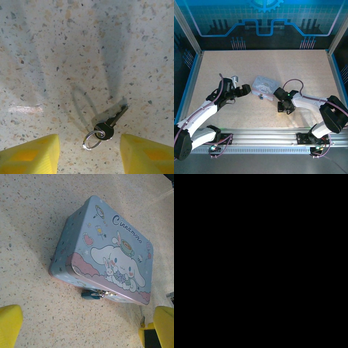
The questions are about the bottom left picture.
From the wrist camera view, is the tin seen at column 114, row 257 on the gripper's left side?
no
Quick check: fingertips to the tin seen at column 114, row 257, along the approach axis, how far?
For the fingertips to be even with the tin seen at column 114, row 257, the arm must advance 127 millimetres.
